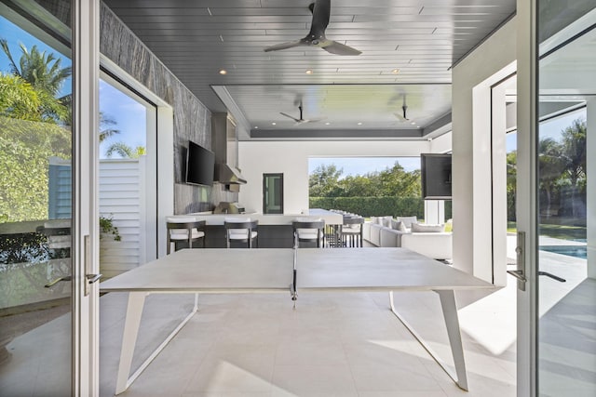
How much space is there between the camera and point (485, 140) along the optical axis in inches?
168

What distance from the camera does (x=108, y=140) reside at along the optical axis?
14.7 ft

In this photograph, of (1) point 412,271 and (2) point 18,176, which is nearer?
(2) point 18,176

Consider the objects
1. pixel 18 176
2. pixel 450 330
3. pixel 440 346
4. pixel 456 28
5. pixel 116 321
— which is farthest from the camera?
pixel 456 28

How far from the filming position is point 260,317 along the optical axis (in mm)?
3131

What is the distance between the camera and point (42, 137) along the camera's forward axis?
124 cm

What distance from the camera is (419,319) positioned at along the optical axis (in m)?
3.08

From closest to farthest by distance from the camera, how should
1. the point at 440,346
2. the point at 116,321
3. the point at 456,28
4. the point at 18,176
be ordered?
the point at 18,176 < the point at 440,346 < the point at 116,321 < the point at 456,28

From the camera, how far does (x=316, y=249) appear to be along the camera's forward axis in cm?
291

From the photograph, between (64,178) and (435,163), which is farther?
(435,163)

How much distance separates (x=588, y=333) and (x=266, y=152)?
970cm

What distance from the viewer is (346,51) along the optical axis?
3.53m

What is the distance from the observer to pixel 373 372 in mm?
2109

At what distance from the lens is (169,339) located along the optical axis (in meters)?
2.56

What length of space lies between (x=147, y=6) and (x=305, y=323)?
11.5 ft

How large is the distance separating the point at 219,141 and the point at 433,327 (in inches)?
232

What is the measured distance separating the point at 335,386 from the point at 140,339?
1691mm

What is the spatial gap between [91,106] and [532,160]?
1849 millimetres

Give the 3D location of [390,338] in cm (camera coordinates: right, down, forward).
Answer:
(76, 115, 262)

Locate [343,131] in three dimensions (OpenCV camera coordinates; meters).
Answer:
(1.39, -2.07, 9.82)

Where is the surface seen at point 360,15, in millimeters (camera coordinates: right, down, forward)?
(679, -1983, 3445)

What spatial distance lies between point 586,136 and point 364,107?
6635mm

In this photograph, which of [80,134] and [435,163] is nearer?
[80,134]
